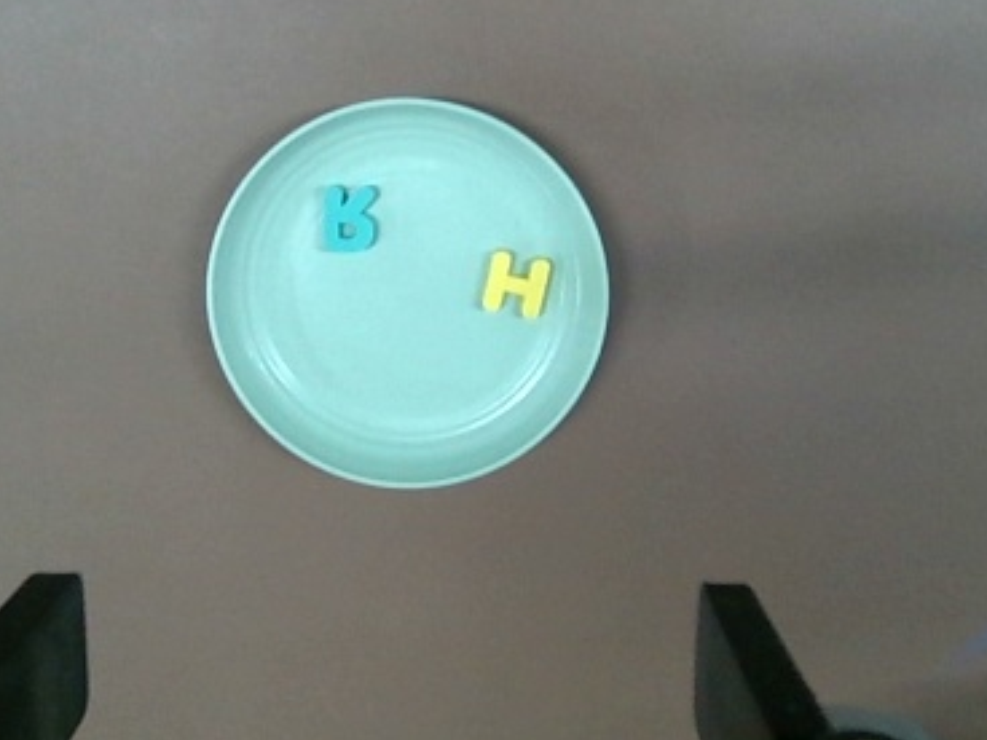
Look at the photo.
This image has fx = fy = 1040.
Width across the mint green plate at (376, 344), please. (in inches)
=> ~7.9 inches
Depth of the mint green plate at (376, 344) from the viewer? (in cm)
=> ~54.4 centimeters
